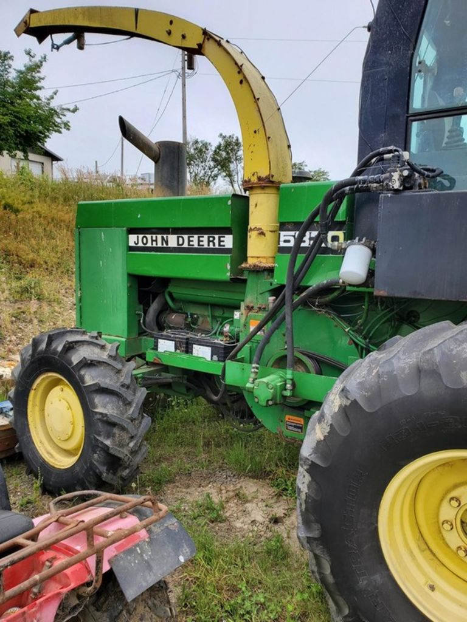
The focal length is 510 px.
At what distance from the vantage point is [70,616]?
4.62 feet

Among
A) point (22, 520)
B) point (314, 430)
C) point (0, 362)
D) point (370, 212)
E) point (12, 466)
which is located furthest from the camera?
point (0, 362)

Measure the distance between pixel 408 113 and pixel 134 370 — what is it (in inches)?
98.3

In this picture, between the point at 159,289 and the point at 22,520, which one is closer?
the point at 22,520

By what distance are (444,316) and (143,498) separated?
1.53m

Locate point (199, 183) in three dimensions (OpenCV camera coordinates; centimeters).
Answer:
(-95, -362, 1442)

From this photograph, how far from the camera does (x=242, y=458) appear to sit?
3.50m

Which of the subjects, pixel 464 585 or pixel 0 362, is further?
pixel 0 362

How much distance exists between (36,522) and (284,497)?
176 centimetres

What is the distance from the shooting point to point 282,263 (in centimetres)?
279

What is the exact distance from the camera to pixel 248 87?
112 inches

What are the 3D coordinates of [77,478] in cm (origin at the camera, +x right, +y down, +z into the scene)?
(-92, 99, 300)

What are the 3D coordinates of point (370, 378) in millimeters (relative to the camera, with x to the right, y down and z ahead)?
(461, 229, 1724)

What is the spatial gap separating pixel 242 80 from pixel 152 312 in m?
1.78

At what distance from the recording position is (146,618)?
157 centimetres

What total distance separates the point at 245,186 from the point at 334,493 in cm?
177

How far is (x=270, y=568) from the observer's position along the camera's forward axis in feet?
8.12

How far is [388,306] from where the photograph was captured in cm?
245

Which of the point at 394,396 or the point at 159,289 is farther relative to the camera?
the point at 159,289

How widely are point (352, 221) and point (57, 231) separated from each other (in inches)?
356

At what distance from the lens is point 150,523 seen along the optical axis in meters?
1.57

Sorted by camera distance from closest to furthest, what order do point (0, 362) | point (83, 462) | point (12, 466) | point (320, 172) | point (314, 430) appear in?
point (314, 430) < point (83, 462) < point (12, 466) < point (0, 362) < point (320, 172)

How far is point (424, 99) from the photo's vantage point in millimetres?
2023
